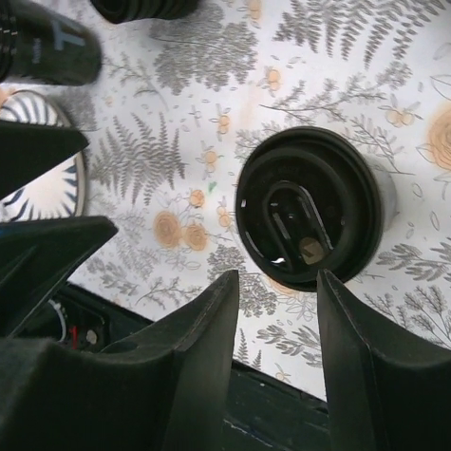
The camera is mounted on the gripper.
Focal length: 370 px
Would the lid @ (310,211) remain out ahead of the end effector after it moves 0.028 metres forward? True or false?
True
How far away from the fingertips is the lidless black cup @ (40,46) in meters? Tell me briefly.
0.349 metres, roughly.
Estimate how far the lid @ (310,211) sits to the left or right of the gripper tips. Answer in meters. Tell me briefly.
Something like 0.016 metres right.
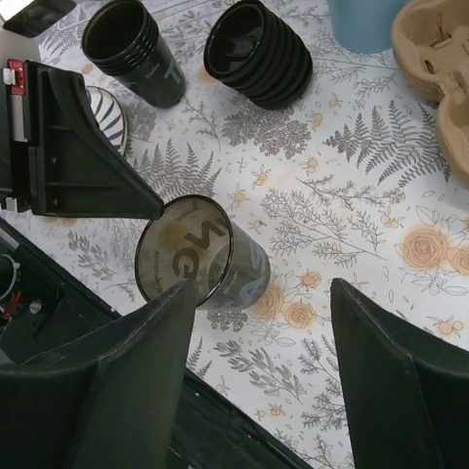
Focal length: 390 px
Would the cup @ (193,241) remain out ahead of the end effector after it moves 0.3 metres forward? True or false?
False
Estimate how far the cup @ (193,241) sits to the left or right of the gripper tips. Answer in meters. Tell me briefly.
Something like 0.060 metres left.
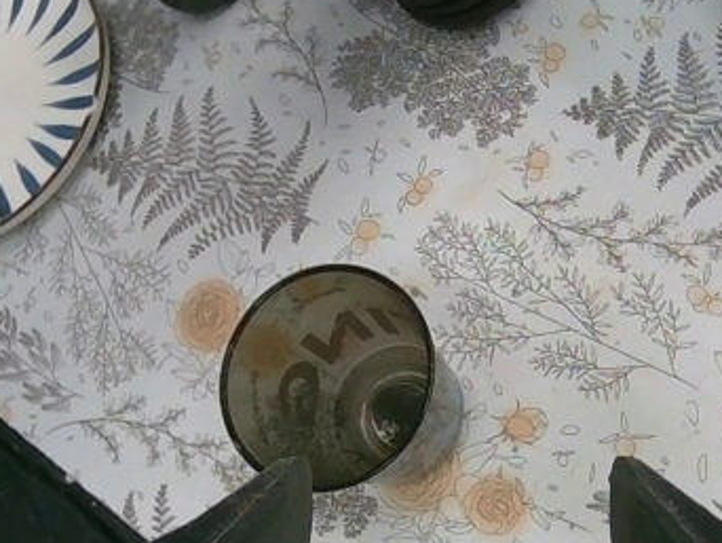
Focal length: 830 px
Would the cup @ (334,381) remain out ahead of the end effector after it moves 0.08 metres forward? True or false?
True
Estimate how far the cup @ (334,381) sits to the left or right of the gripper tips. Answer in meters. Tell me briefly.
Something like 0.060 metres left.
